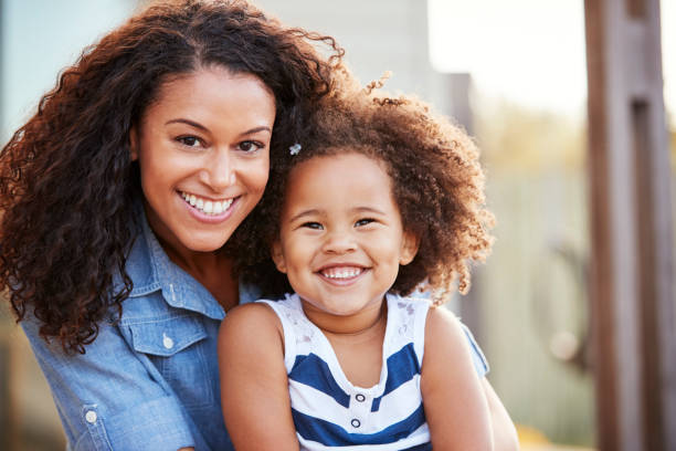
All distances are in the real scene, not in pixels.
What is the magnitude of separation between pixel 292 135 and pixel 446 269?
69 cm

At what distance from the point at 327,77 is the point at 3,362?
3.26 meters

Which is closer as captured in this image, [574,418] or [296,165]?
[296,165]

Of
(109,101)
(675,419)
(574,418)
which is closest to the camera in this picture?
(109,101)

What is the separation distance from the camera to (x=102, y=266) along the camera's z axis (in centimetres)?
205

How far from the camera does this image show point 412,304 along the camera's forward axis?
2271 mm

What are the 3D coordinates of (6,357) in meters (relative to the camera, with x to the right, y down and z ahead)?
(-1.99, 0.79, 4.55)

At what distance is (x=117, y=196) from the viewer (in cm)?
210

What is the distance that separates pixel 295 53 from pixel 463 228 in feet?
2.47

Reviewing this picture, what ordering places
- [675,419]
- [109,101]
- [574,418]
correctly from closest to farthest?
[109,101] < [675,419] < [574,418]

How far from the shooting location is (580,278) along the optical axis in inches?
270

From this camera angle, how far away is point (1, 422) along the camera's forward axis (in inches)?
179

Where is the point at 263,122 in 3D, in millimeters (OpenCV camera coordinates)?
(-209, -289, 2125)

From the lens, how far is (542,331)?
7.03m

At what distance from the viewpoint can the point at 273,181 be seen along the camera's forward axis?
88.6 inches

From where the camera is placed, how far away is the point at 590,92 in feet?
12.5

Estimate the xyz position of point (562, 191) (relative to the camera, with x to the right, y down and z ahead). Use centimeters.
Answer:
(215, -32, 724)

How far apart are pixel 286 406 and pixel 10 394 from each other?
3116 mm

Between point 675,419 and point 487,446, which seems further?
point 675,419

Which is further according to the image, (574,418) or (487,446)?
(574,418)

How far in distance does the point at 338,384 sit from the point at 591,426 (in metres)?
5.49

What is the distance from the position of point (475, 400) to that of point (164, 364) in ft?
2.97

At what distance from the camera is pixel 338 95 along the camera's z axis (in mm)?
2322
